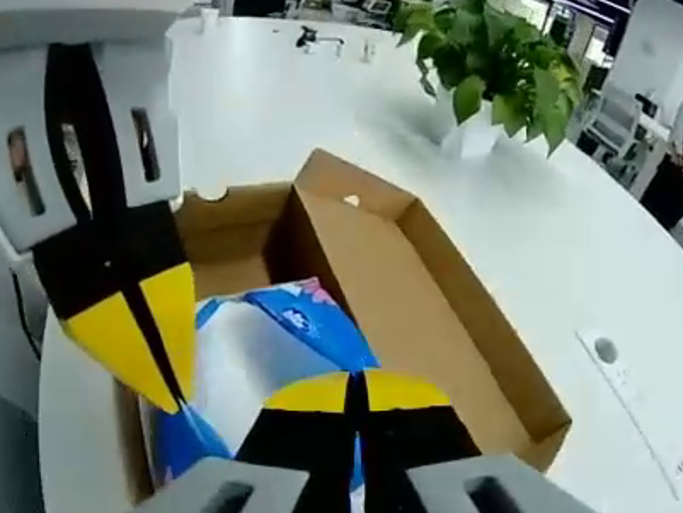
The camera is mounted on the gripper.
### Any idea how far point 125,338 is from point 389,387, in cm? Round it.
Roughly 8 centimetres in a straight line.

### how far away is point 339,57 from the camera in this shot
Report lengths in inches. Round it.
Point 339,57 sits about 38 inches away.

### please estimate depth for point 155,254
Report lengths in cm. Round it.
10 centimetres from the camera.

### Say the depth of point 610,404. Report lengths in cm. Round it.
Depth: 30 centimetres.

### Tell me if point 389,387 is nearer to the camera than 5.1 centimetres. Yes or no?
no

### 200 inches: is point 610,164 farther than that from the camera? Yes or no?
no

